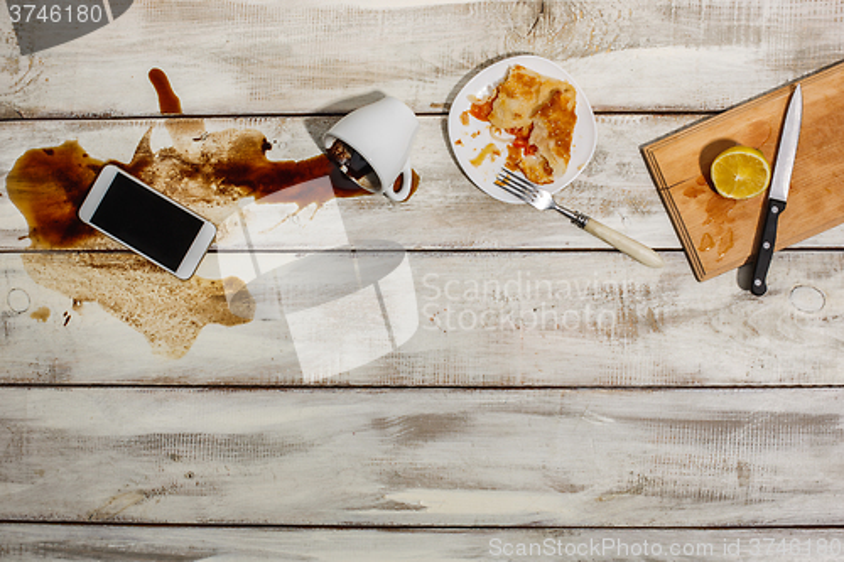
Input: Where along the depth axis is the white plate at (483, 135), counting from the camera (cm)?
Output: 62.8
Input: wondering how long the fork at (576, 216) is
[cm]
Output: 19.9
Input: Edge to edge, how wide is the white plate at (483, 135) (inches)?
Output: 6.1
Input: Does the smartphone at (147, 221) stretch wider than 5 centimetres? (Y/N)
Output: Y
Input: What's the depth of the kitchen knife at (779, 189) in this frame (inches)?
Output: 24.7
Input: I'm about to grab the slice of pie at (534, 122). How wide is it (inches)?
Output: 3.4
